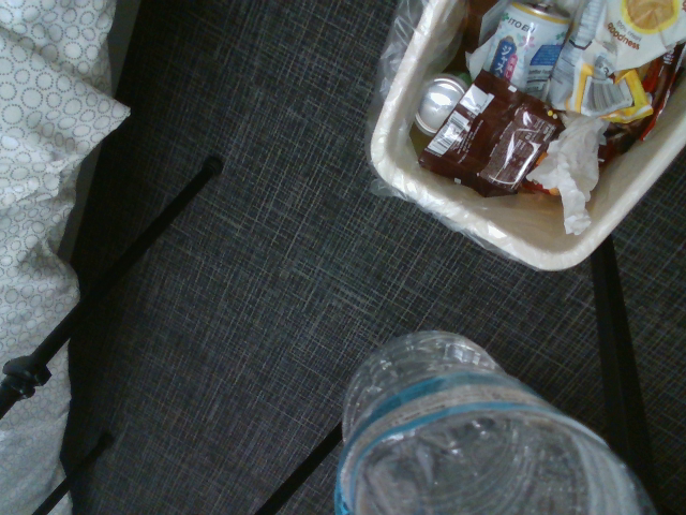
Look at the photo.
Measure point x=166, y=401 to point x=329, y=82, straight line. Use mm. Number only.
712
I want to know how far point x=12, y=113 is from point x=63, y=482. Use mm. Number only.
877
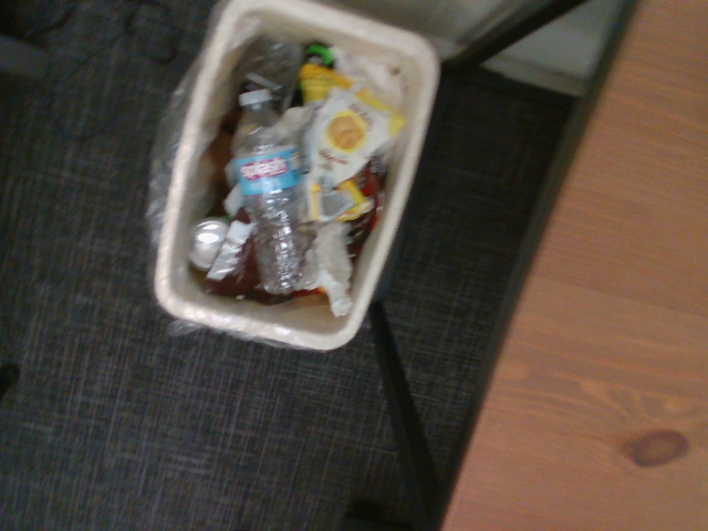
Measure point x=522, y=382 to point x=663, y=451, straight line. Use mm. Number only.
84
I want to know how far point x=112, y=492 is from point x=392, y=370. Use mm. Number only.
655
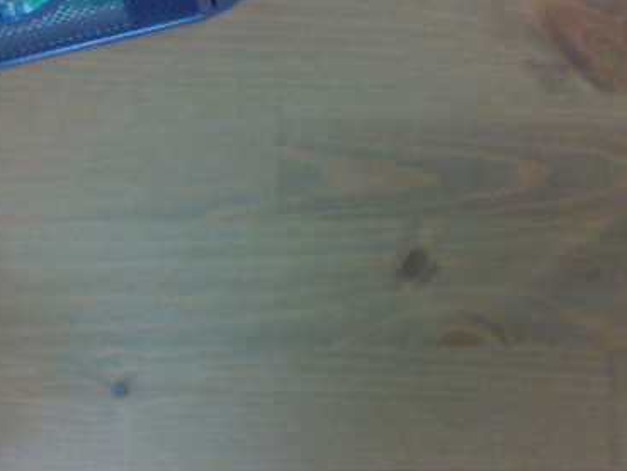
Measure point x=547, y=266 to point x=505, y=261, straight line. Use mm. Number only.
15
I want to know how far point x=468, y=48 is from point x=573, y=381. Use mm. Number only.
126
